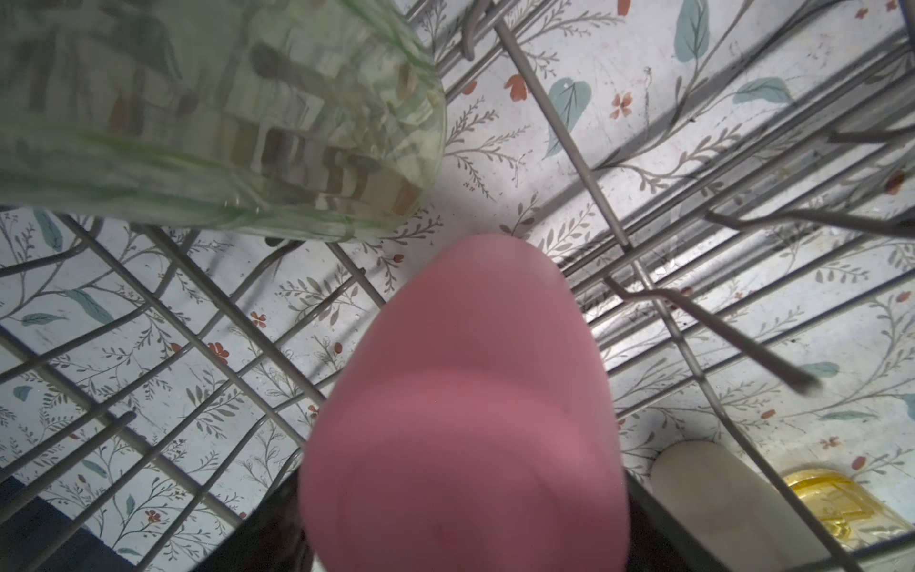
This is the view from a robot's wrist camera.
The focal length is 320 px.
**Question:** How far would the fingers have to move in a straight line to touch the pink cup?
**Answer:** 46 millimeters.

